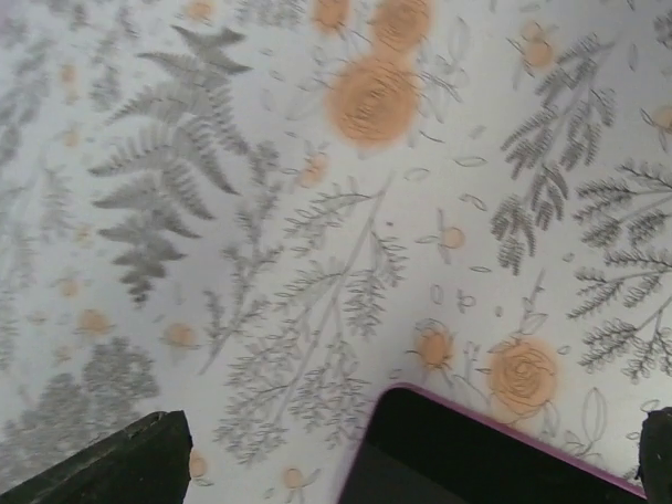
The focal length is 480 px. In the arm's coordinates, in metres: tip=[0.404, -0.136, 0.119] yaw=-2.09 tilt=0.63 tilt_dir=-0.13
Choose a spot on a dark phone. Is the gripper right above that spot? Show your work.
Dark phone: at (445, 474)
Where the gripper would land: (485, 380)
Error right in the picture ≈ -0.017 m
Error up in the picture ≈ -0.037 m
Picture right, in the arm's axes = (cos(yaw), sin(yaw)) = (cos(-2.09), sin(-2.09)) = (-0.496, -0.868)
Picture up, in the arm's axes = (-sin(yaw), cos(yaw)) = (0.868, -0.496)
Move = error right × picture right + error up × picture up = -0.017 × (-0.496, -0.868) + (-0.037) × (0.868, -0.496) = (-0.024, 0.033) m
Goal = tip + move = (0.404, -0.136) + (-0.024, 0.033) = (0.380, -0.103) m
Length of the move = √((-0.024)² + 0.033²) = 0.041 m
Lined up (within 0.02 m)? 0.041 ≥ 0.02, so no
